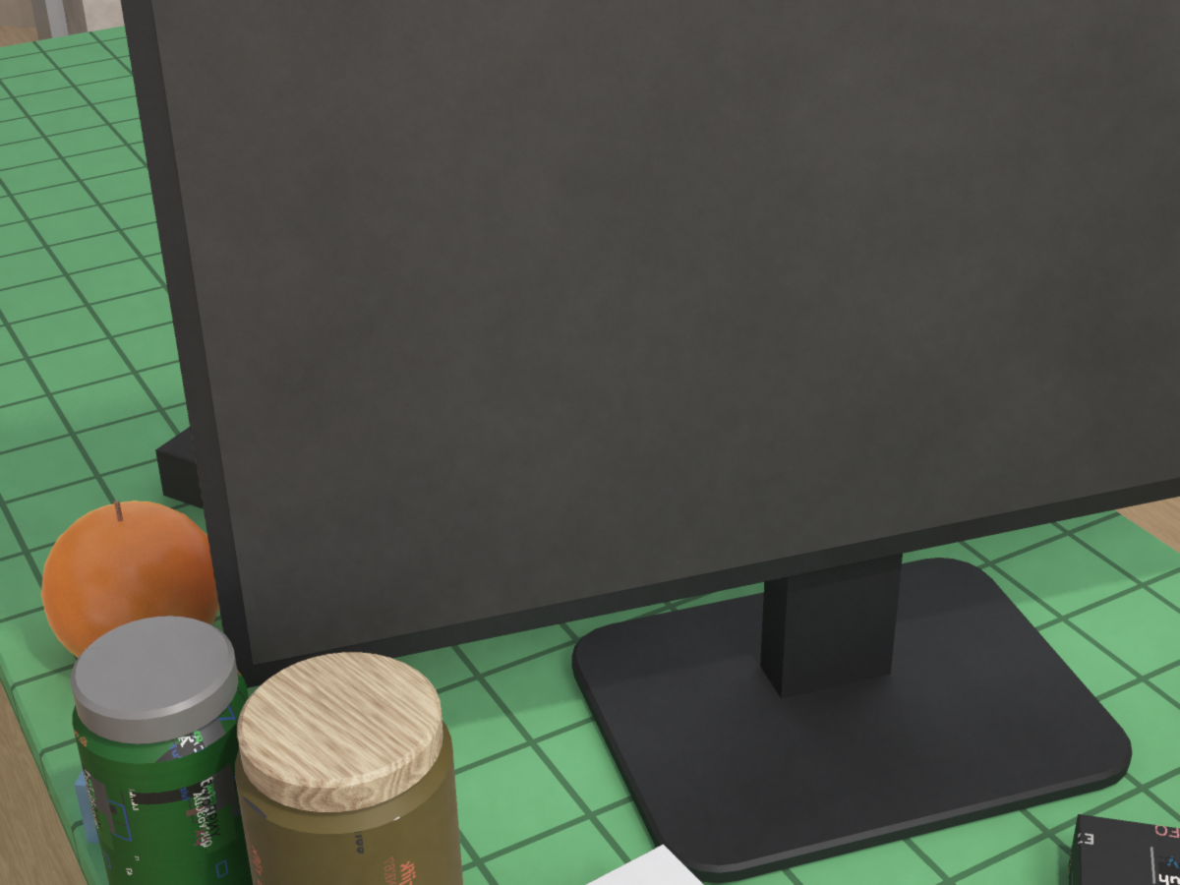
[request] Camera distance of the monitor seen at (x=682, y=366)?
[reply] Approx. 66 cm
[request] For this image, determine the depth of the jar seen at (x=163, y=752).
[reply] Approx. 60 cm
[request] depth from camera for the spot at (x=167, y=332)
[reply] Approx. 111 cm
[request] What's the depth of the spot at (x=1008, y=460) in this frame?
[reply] Approx. 73 cm
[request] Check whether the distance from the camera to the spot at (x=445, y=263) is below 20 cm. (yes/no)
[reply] No
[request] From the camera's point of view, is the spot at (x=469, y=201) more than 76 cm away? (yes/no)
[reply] No
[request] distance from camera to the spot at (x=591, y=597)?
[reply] Approx. 70 cm
